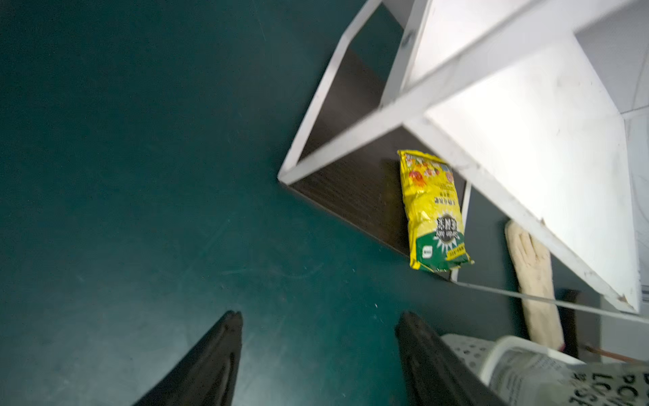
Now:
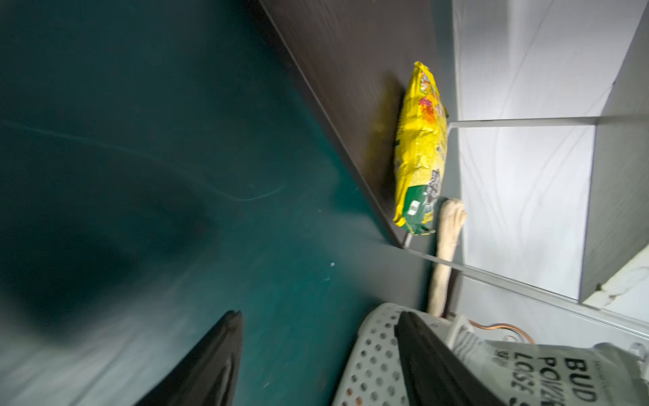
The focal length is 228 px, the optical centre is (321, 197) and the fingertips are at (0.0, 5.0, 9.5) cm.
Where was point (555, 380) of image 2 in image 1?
[631, 397]
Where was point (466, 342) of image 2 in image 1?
[538, 366]
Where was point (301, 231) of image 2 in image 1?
[343, 286]
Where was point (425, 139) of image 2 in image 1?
[420, 199]
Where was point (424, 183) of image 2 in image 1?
[430, 231]
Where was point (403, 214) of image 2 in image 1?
[418, 258]
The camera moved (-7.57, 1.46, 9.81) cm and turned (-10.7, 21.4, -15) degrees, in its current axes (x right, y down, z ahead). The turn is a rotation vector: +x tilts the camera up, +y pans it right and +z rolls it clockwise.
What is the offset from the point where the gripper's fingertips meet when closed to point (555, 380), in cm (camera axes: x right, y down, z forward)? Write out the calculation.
Match in image 1: (631, 397)
Lens distortion: small
Without the rotation = (631, 397) rotated by (10.7, -21.4, 15) degrees = (415, 330)
Disparity in x = 415 - 555 = -140 px
Pixels from centre = 415 - 321 = 94 px
Depth = (focal length * move right - pixels from centre * move ahead) / disparity = (228 * (-7.57) - 94 * 9.81) / (-140) = (-1725.96 - 922.14) / (-140) = -2648.1 / (-140) = 18.9 cm
Right of the camera: about 19.6 cm
Down from the camera: about 14.3 cm
Offset = (right, down, depth) - fingertips = (19.6, 14.3, 18.9) - (0.0, 5.0, 9.5) = (19.6, 9.3, 9.4) cm
Is that point where the fingertips would close? no
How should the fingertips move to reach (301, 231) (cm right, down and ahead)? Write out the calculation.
Match in image 1: (343, 286)
Lens distortion: small
Without the rotation = (343, 286) rotated by (10.7, -21.4, 15) degrees = (239, 234)
Disparity in x = 239 - 301 = -62 px
Pixels from centre = 239 - 321 = -82 px
Depth = (focal length * move right - pixels from centre * move ahead) / disparity = (228 * (-7.57) - (-82) * 9.81) / (-62) = (-1725.96 - (-804.42)) / (-62) = -921.54 / (-62) = 14.9 cm
Right of the camera = (x - centre x) * depth / focal length = (301 - 321) * 14.9 / 228 = -1.3 cm
Down from the camera = (y - centre y) * depth / focal length = (231 - 197) * 14.9 / 228 = 2.2 cm
Offset = (right, down, depth) - fingertips = (-1.3, 2.2, 14.9) - (0.0, 5.0, 9.5) = (-1.3, -2.8, 5.4) cm
Is that point where the fingertips would close? no
